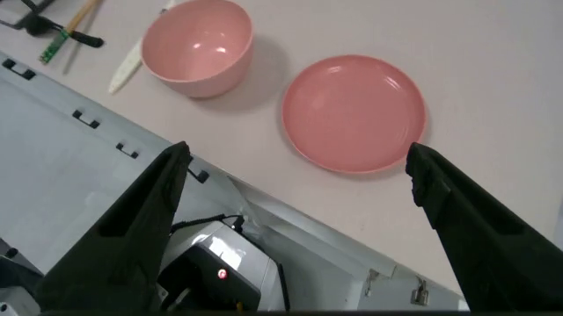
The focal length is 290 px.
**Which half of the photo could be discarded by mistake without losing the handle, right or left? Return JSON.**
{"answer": "right"}

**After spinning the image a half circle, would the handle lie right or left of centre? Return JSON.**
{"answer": "right"}

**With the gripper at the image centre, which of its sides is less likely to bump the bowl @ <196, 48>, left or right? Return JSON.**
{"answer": "right"}

